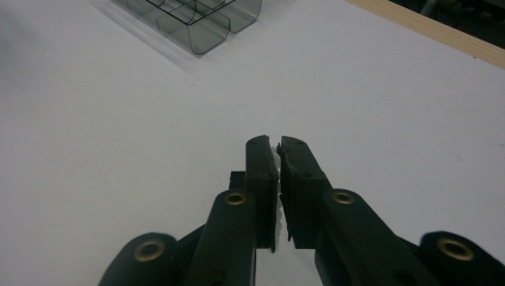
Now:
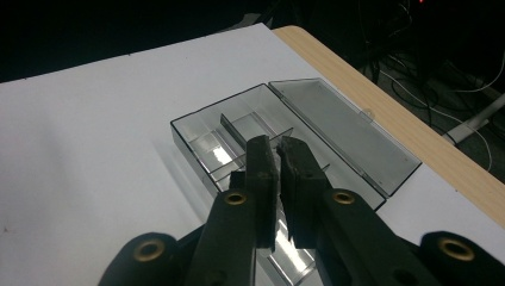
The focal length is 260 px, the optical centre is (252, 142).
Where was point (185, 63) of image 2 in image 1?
out of view
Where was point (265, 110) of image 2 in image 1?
out of view
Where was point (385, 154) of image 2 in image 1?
out of view
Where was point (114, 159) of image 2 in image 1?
[59, 13]
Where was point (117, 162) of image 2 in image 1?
[61, 15]
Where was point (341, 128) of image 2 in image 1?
out of view
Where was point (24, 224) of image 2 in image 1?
out of view
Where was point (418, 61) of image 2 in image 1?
out of view
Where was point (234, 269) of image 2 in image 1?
on the gripper
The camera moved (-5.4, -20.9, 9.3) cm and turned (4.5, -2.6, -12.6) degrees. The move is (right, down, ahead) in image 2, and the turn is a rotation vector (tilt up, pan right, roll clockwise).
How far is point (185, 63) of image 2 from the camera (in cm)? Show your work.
In image 1: out of view, so can't triangulate
Depth ≈ 37.8 cm
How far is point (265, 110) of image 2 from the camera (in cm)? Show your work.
In image 1: out of view, so can't triangulate
Depth ≈ 32.2 cm
